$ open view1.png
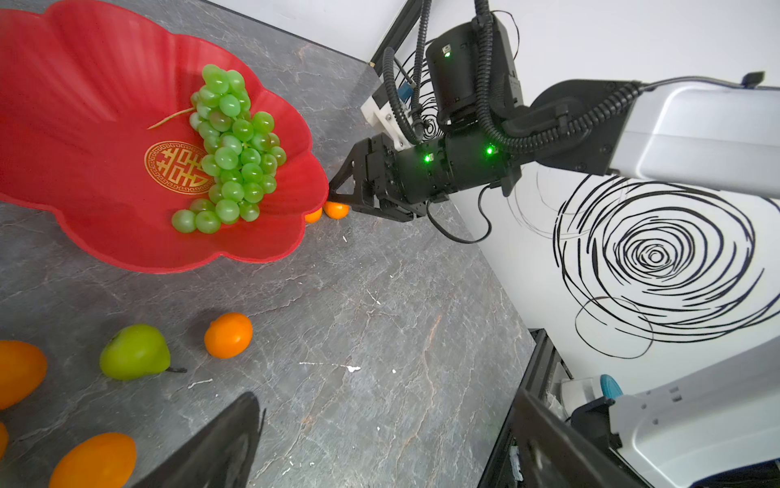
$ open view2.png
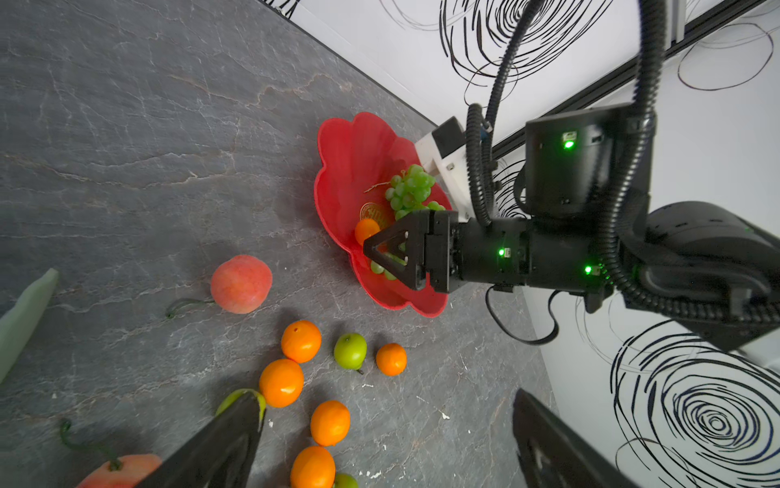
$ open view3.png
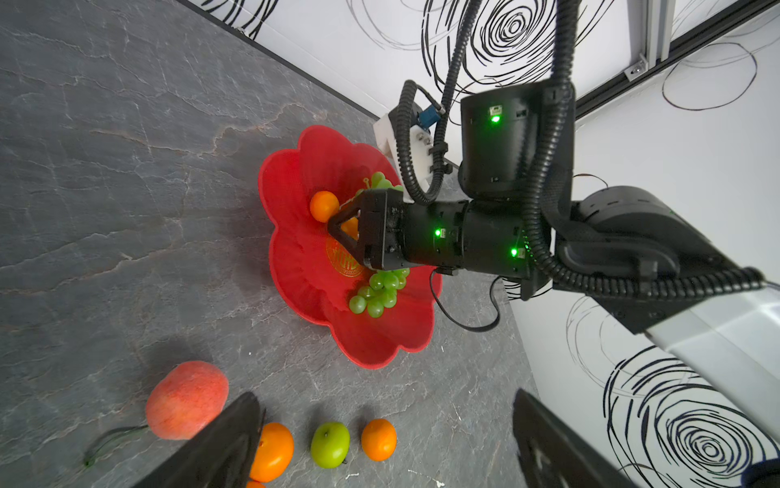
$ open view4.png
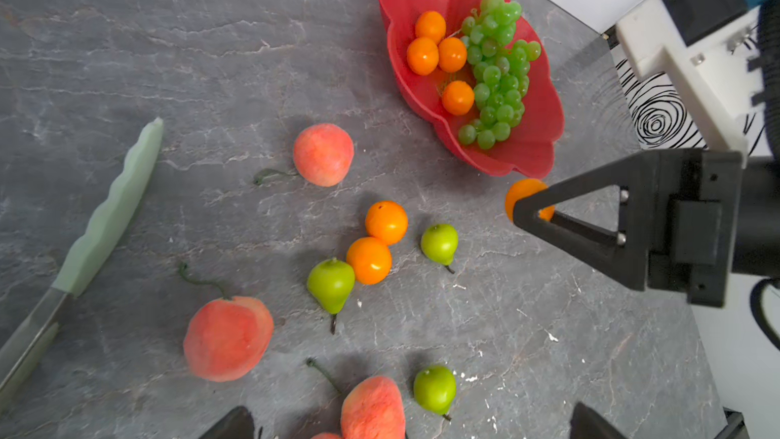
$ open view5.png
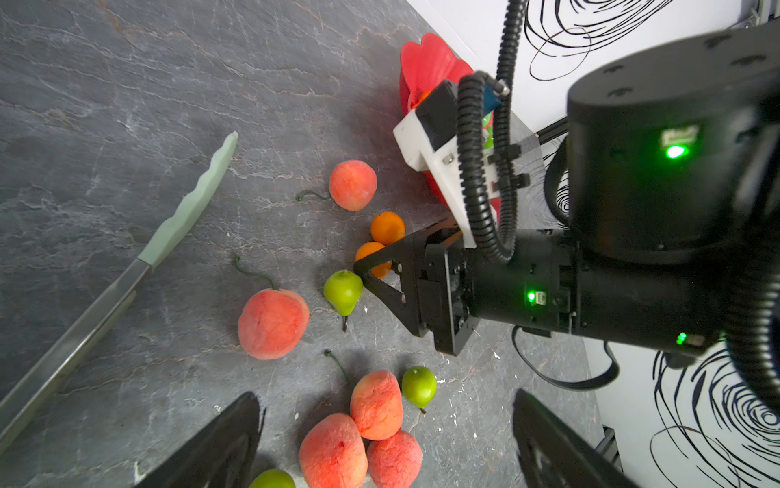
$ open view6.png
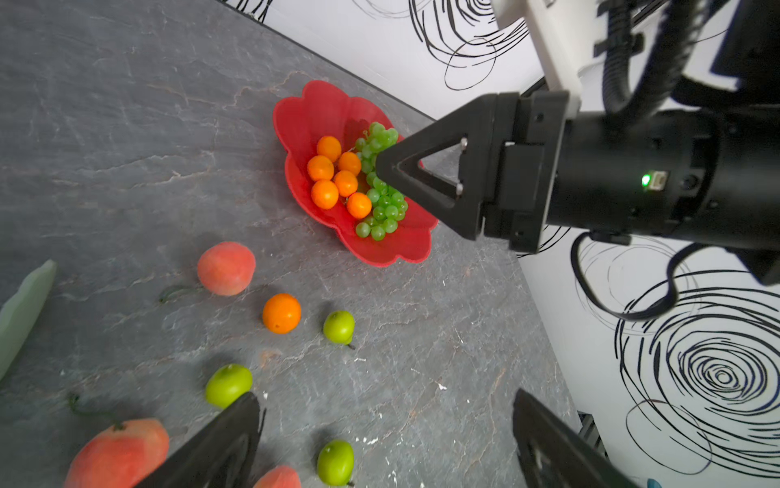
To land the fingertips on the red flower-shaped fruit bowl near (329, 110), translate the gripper 7.5 cm left, 7.7 cm up and 35.7 cm forward.
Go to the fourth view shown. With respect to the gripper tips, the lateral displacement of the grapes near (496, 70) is 9.3 cm right.
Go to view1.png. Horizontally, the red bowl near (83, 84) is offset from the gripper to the left.
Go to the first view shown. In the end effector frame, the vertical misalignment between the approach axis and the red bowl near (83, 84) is 10.0 cm up.
